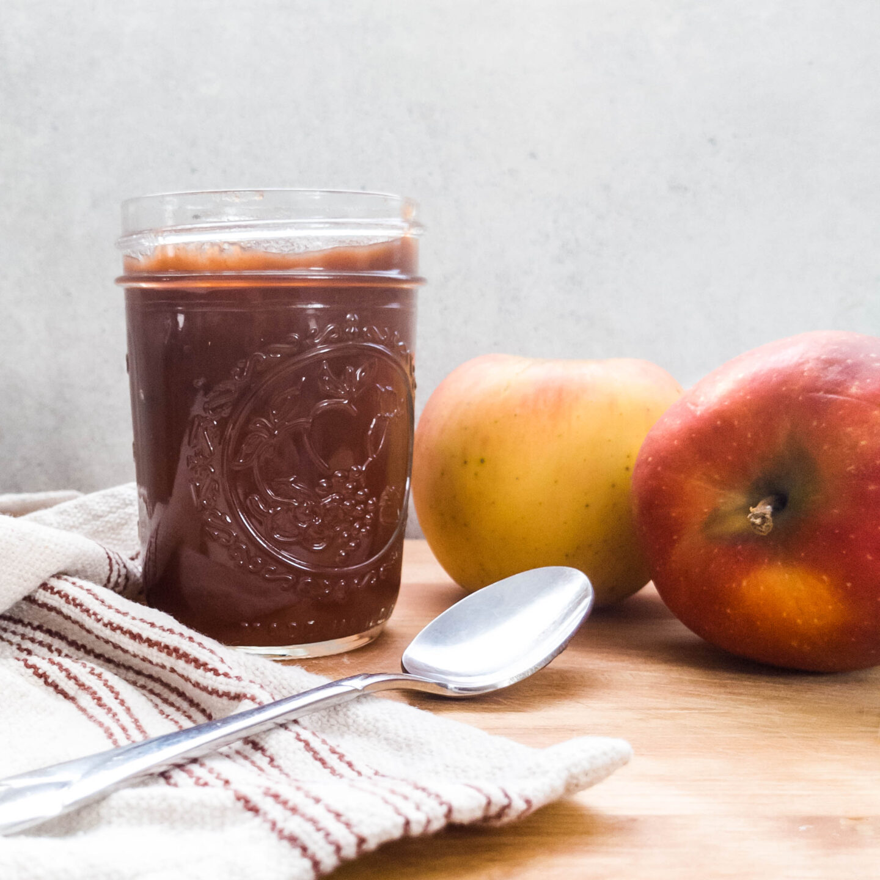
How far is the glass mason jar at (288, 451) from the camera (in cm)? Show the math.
Edge pixels: (270, 188), (270, 657)
Real size ≈ 10.0 cm
Size in pixels = 657 - 188 = 469 px
Focal length ≈ 1910 px
Distance from the camera = focal length × real size / size in pixels = 1910 × 10.0 / 469 = 40.7 cm
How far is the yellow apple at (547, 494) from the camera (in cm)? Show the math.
Edge pixels: (428, 400), (676, 400)
Real size ≈ 5.9 cm
Size in pixels = 676 - 428 = 248 px
Distance from the camera = focal length × real size / size in pixels = 1910 × 5.9 / 248 = 45.4 cm
